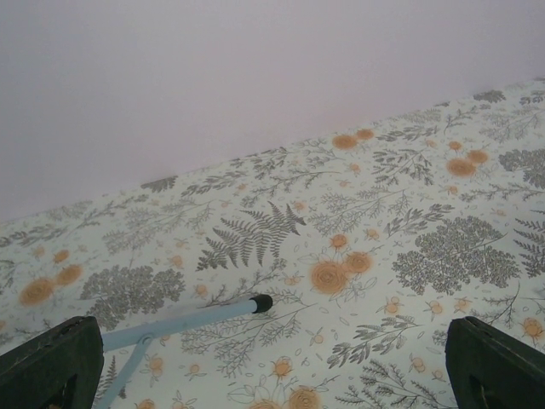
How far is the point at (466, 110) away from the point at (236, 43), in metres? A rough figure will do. Close to 0.43 m.
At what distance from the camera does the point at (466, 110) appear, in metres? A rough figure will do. 0.65 m or so.
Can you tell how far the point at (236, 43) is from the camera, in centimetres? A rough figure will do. Roughly 48 cm.
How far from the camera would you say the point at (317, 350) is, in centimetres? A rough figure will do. Its depth is about 38 cm.
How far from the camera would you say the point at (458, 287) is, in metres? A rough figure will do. 0.42 m, roughly.
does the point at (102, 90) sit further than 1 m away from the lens No
